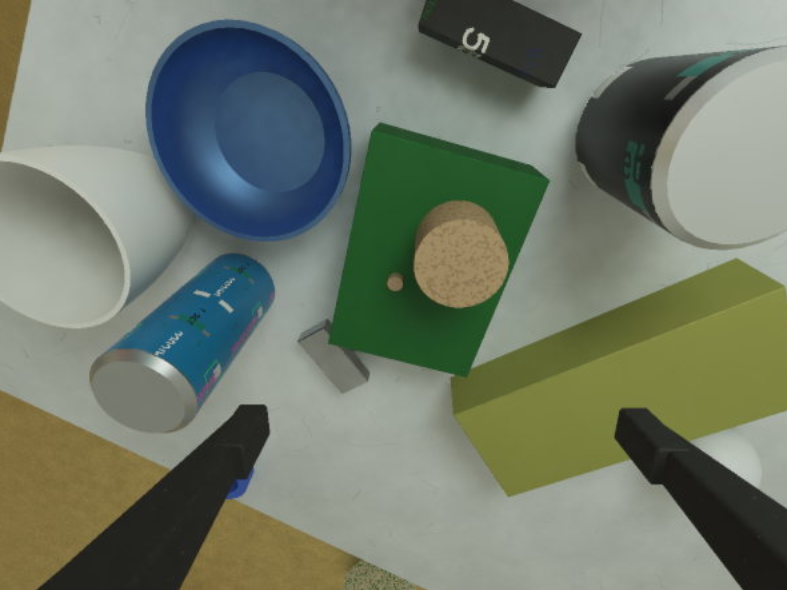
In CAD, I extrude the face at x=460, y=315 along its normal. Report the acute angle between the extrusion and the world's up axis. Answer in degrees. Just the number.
0
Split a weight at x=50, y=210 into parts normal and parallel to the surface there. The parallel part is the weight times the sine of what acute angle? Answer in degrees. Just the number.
81
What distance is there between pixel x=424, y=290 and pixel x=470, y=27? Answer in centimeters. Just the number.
12.9
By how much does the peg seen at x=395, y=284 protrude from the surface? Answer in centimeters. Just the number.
0.6
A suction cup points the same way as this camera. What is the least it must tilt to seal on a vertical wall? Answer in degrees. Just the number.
64
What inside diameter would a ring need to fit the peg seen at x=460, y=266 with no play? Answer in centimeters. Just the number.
4.8
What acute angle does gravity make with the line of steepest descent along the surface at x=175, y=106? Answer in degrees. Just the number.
23
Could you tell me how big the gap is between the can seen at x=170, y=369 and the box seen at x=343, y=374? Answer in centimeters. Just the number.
3.2
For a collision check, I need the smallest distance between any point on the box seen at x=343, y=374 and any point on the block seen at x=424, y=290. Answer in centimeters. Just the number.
1.2
